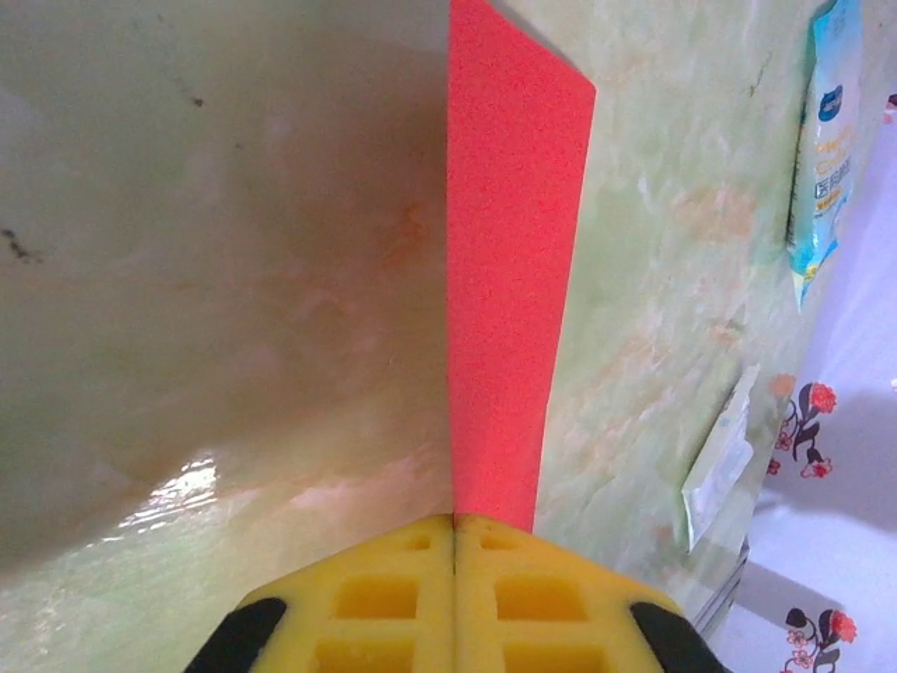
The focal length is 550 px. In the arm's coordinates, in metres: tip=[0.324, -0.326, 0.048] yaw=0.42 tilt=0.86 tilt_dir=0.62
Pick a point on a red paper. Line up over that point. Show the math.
Red paper: at (522, 105)
Spot straight below the gripper: (337, 440)
Gap right in the image: about 0.053 m
Gap up in the image: about 0.066 m
Image right, in the arm's axes = (cos(yaw), sin(yaw)) = (cos(0.42), sin(0.42)) = (0.913, 0.408)
Image up, in the arm's axes = (-sin(yaw), cos(yaw)) = (-0.408, 0.913)
Move = gap right * image right + gap up * image up = 0.053 * (0.913, 0.408) + 0.066 * (-0.408, 0.913) = (0.021, 0.082) m
New position = tip + move = (0.324, -0.326) + (0.021, 0.082) = (0.345, -0.244) m
Distance to move = sqrt(0.021^2 + 0.082^2) = 0.085 m
Lined up already (within 0.02 m)? 0.085 >= 0.02, so no
